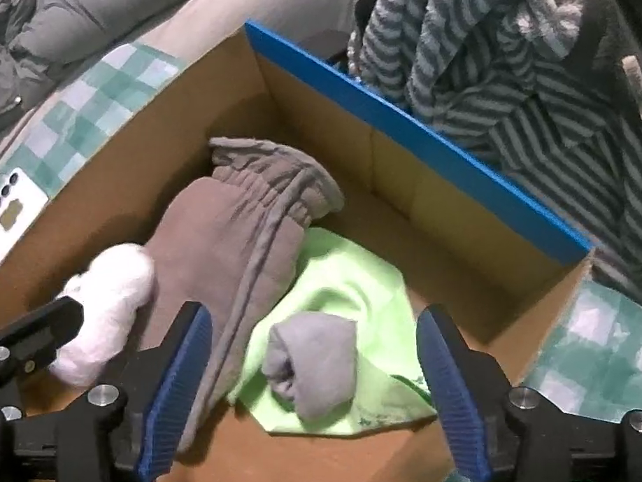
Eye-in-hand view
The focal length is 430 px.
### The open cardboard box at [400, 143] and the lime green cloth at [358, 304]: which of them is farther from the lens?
The lime green cloth.

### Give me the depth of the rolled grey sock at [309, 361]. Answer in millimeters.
Roughly 217 millimeters.

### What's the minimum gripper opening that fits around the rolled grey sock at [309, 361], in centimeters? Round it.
Roughly 5 centimeters.

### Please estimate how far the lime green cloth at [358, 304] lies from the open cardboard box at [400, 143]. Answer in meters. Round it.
Roughly 0.11 meters.

